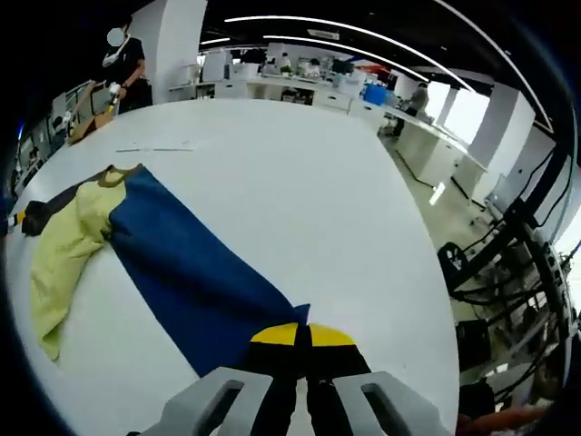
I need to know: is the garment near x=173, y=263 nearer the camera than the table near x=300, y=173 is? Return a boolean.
True
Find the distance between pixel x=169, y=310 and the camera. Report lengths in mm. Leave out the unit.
128
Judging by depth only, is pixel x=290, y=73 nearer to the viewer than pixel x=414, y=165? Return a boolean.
False
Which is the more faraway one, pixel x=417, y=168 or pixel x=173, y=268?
pixel x=417, y=168
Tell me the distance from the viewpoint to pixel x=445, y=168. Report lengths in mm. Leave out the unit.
1992
